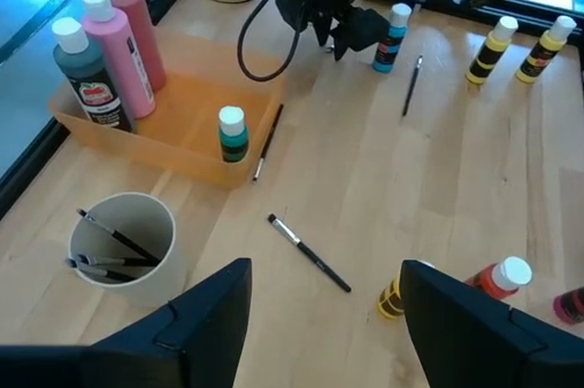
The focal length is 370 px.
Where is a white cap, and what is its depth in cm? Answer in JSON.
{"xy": [69, 32], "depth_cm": 36.3}
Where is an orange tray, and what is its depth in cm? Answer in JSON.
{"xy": [209, 80], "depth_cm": 56.3}
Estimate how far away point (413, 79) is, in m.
0.594
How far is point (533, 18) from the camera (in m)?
0.675
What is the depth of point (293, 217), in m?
0.464
